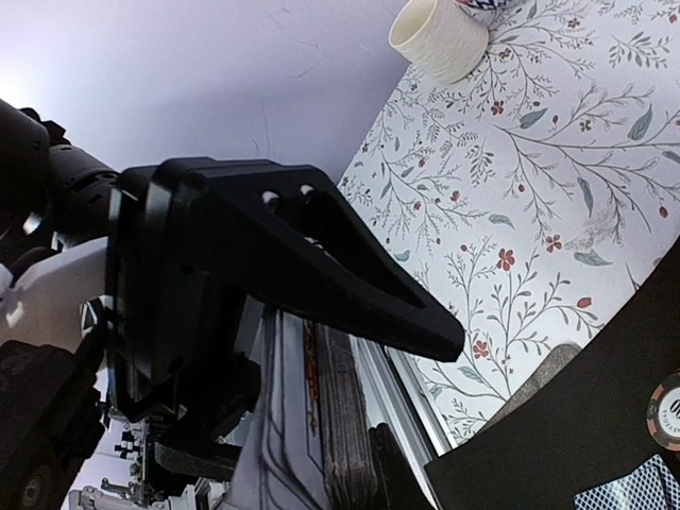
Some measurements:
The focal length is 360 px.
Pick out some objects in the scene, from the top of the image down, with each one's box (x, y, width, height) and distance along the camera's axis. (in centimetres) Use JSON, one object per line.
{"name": "white ribbed cup", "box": [389, 0, 100, 84], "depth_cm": 33.9}
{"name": "black mat", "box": [426, 242, 254, 268], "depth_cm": 17.8}

